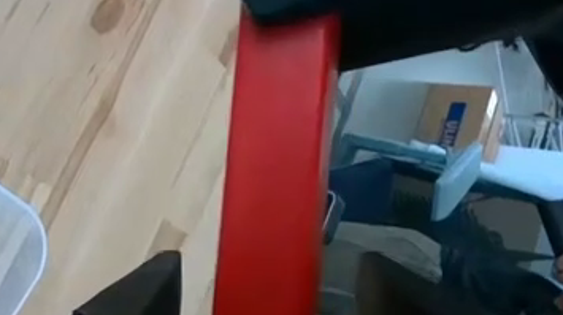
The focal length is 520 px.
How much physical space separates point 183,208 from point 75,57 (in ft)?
0.470

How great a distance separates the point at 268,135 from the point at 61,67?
0.768 ft

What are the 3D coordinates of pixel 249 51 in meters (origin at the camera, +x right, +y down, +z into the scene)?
(-0.006, -0.019, 0.096)

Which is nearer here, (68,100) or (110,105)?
(68,100)

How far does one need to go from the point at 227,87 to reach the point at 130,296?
0.346m

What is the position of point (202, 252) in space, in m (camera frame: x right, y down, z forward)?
(-0.066, 0.078, 0.415)

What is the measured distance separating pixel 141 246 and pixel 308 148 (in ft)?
0.961

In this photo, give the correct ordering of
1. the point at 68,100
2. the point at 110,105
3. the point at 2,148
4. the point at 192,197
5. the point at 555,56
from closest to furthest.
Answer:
the point at 555,56 < the point at 2,148 < the point at 68,100 < the point at 110,105 < the point at 192,197

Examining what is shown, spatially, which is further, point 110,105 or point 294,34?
point 110,105

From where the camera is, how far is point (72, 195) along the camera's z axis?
0.303m

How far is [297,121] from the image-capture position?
0.093 meters

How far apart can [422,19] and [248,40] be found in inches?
1.54

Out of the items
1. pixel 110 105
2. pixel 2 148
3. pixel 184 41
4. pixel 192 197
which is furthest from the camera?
pixel 192 197

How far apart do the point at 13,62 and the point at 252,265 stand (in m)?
0.229

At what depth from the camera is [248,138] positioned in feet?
0.309

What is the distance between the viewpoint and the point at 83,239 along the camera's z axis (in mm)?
314

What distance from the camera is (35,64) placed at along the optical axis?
0.274 metres

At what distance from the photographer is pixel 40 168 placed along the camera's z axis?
0.927 ft

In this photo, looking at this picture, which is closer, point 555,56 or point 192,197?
point 555,56

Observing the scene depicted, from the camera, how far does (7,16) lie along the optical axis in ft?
0.843

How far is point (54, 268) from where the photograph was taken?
0.979 feet

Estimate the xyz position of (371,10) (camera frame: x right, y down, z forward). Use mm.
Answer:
(16, -27, 97)

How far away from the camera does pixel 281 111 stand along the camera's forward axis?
9.4 cm
